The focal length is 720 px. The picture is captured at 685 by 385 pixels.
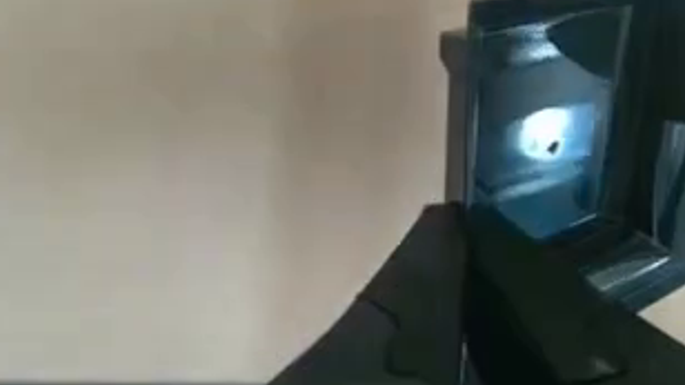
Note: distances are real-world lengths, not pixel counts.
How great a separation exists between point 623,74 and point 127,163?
0.286 feet

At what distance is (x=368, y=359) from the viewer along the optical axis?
0.063 meters

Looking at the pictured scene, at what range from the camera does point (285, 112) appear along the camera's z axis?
0.445ft

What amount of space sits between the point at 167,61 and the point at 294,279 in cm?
5.1

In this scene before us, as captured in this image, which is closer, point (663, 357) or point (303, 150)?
point (663, 357)

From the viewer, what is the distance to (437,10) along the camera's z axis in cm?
14.0

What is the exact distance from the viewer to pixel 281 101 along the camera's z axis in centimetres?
13.5

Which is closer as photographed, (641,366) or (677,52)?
(641,366)

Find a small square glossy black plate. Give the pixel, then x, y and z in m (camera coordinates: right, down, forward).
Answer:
(601, 130), at (0.046, -0.011, 0.124)

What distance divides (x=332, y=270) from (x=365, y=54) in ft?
0.147

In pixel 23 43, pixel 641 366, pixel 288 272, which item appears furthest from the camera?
pixel 288 272

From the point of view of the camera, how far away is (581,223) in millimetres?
130

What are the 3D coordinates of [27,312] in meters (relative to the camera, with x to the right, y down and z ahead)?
(-0.054, 0.020, 0.131)

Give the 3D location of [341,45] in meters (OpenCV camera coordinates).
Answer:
(0.000, -0.028, 0.135)

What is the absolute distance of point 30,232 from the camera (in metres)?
0.126

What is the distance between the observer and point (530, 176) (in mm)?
121

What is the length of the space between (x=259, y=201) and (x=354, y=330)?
0.074 m

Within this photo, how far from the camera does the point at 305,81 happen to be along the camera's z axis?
0.443 ft
